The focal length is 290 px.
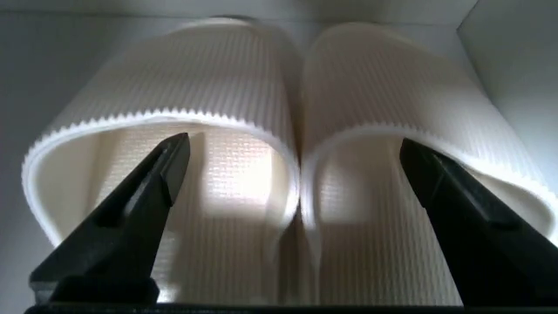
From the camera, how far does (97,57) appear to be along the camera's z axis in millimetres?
162

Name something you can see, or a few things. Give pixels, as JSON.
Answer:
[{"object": "ribbed straps", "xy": [174, 78]}]

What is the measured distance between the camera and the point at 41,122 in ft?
0.48
